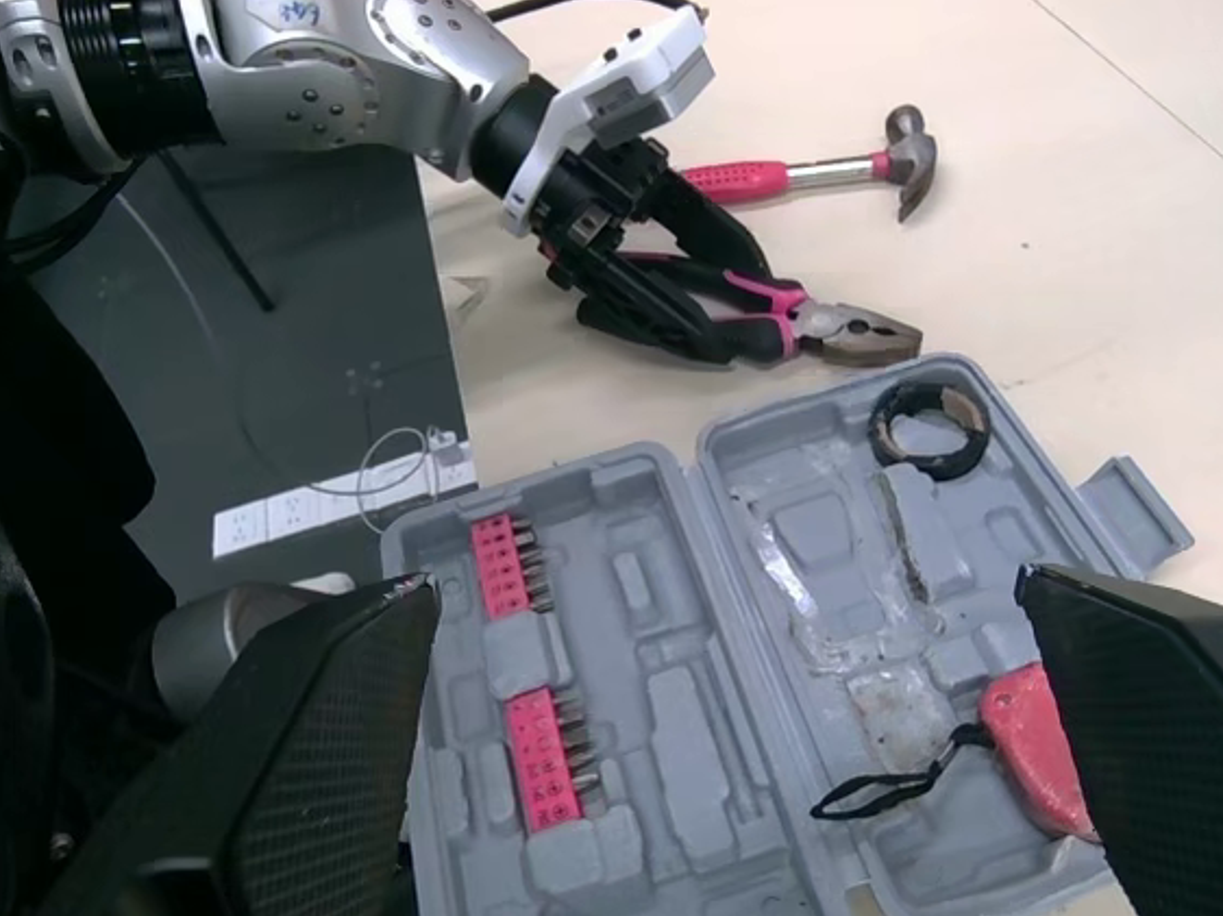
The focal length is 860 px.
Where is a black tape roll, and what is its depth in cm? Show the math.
Pixel: (910, 397)
Opposite edges: (874, 413), (987, 445)
Apparent span = √((987 - 874)² + (445 - 413)²) = 117 px
True span ≈ 4.4 cm
Depth = focal length × true span / apparent span = 860 × 4.4 / 117 = 32.3 cm
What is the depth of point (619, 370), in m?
0.39
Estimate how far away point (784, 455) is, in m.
0.34
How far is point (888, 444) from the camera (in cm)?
33.1
